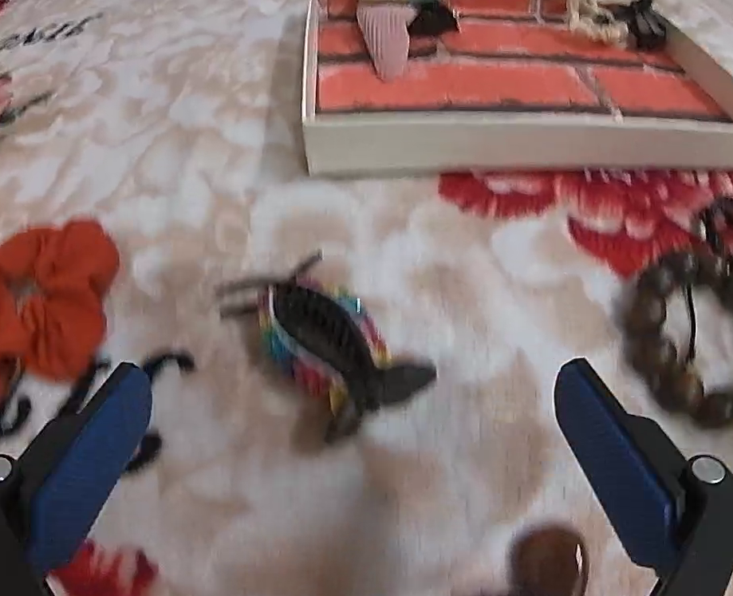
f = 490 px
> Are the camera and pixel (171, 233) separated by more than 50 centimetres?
Nope.
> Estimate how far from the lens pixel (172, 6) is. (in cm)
42.3 centimetres.
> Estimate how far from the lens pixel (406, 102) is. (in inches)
11.4 inches.
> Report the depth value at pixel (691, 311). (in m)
0.197 metres.
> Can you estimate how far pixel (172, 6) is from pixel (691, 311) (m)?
0.526 metres.
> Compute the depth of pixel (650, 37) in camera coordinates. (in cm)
34.1 centimetres.
